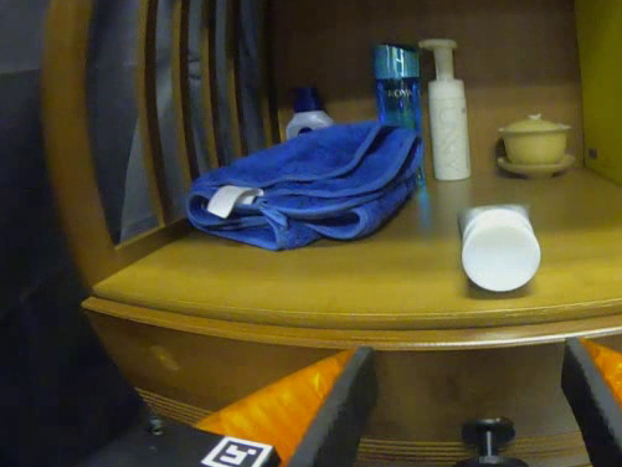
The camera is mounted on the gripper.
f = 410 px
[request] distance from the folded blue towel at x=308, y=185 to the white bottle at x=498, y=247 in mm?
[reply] 156 millimetres.
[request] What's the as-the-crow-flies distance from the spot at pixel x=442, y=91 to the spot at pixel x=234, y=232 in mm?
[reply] 280 millimetres.
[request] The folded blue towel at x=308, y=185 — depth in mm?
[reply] 289 millimetres.
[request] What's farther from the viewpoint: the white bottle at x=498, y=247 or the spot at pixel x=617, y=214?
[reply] The spot at pixel x=617, y=214.
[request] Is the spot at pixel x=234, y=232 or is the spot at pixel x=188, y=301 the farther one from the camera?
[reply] The spot at pixel x=234, y=232.
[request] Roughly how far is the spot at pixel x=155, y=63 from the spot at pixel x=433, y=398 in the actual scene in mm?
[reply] 355 millimetres.
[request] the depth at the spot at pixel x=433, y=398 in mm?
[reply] 173 millimetres.
